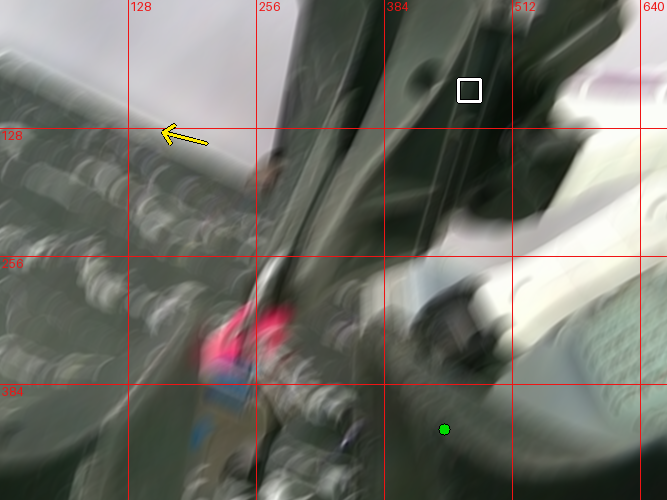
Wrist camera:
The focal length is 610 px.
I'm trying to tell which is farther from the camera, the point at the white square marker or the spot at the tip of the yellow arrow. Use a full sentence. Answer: As for the point at the white square marker and the spot at the tip of the yellow arrow, the farther away is the spot at the tip of the yellow arrow.
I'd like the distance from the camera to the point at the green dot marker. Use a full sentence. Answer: From the look of it, the point at the green dot marker is 80 millimeters from the camera.
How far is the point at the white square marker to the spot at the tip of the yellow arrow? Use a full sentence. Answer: The point at the white square marker and the spot at the tip of the yellow arrow are 565 millimeters apart.
